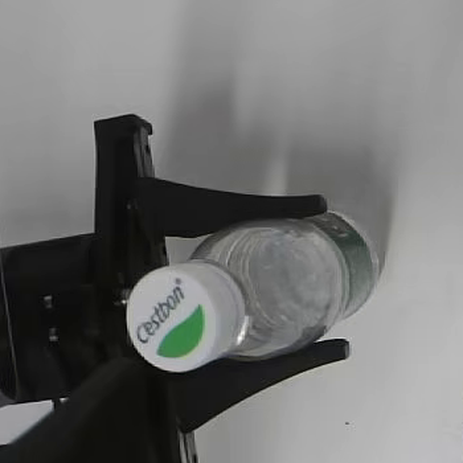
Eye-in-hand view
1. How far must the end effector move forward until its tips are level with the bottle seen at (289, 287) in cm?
Approx. 11.8 centimetres.
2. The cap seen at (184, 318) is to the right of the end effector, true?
No.
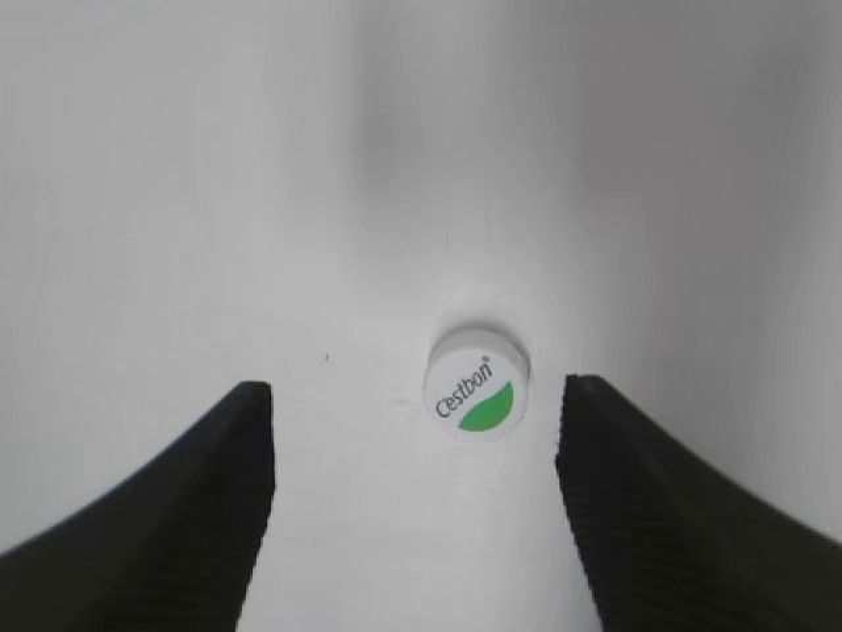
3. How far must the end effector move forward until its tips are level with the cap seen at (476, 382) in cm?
Approx. 5.9 centimetres.
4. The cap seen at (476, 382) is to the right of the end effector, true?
Yes.
